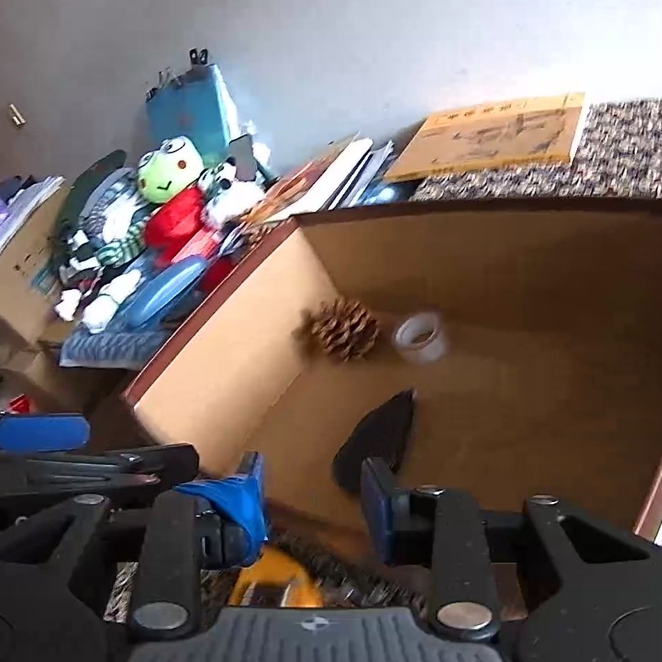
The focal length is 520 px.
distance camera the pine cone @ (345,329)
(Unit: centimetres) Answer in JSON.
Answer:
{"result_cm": 41.7}
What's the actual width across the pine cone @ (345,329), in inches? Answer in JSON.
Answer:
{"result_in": 2.0}
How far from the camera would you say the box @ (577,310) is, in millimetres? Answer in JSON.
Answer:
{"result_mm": 313}
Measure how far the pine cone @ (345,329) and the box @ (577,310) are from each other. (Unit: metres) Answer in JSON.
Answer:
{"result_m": 0.183}
